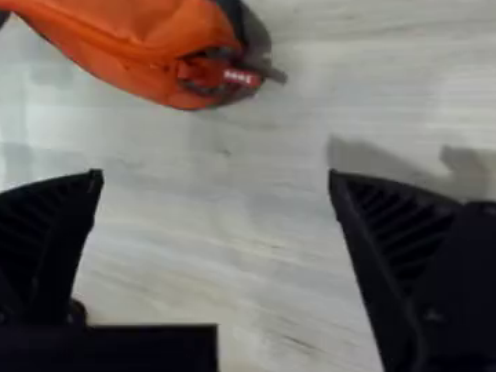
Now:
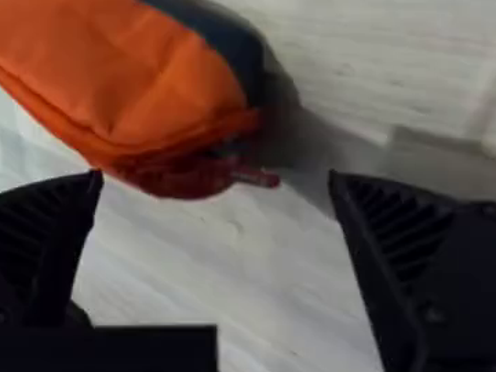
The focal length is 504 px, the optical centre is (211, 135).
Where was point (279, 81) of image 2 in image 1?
[254, 28]
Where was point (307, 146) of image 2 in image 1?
[277, 69]
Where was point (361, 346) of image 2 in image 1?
[326, 217]
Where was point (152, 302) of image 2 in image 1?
[149, 260]
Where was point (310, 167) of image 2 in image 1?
[279, 84]
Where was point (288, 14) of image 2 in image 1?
out of view
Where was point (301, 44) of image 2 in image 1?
out of view
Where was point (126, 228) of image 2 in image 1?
[127, 196]
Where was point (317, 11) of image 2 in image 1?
out of view
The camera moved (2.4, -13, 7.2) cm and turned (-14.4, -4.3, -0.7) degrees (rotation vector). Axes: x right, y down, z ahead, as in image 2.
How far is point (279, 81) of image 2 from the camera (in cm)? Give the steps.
Same point in image 1: (254, 28)
Lens distortion: small
With the camera's turn undone = (254, 28) rotated by (14.4, 4.3, 0.7) degrees = (301, -116)
Disparity in y = -116 − 81 = -197 px
Pixels from centre = -116 − 135 = -251 px
Depth = (focal length × move down − pixels from centre × move ahead) ÷ disparity = (504 × (-13) − (-251) × 7.2) ÷ (-197) = (-6552 − (-1807.2)) ÷ (-197) = -4744.8 ÷ (-197) = 24.1 cm
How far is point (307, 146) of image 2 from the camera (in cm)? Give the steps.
Same point in image 1: (277, 69)
Lens distortion: small
With the camera's turn undone = (277, 69) rotated by (14.4, 4.3, 0.7) degrees = (324, -68)
Disparity in y = -68 − 146 = -214 px
Pixels from centre = -68 − 135 = -203 px
Depth = (focal length × move down − pixels from centre × move ahead) ÷ disparity = (504 × (-13) − (-203) × 7.2) ÷ (-214) = (-6552 − (-1461.6)) ÷ (-214) = -5090.4 ÷ (-214) = 23.8 cm
